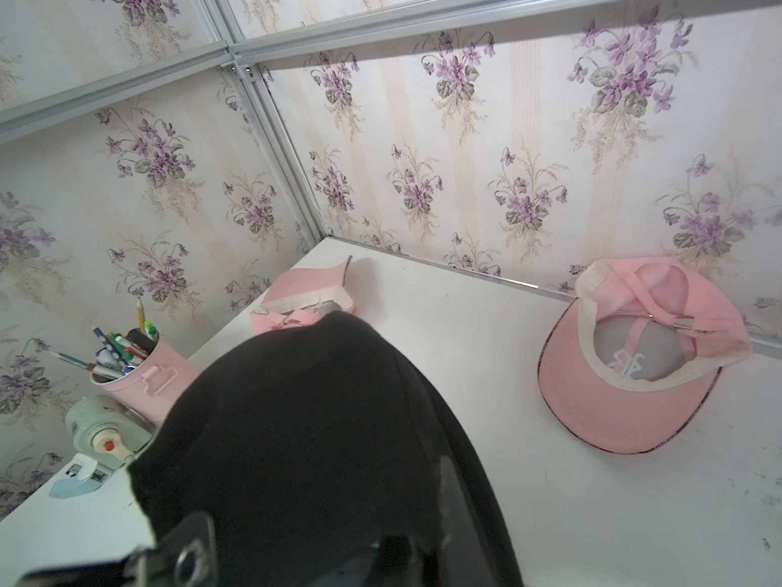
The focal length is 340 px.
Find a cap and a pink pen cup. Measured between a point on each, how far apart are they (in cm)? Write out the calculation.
Cap: pixel (640, 344), depth: about 44.8 cm
Pink pen cup: pixel (153, 386), depth: about 49.0 cm
Offset in the image plane: about 68.2 cm
Depth offset = 49.0 - 44.8 = 4.2 cm
Straight-line distance = sqrt(offset in the image plane^2 + depth offset^2) = sqrt(68.2^2 + 4.2^2) = 68.3 cm
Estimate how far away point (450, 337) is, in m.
0.544
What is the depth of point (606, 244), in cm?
51.0
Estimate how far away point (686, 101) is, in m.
0.368
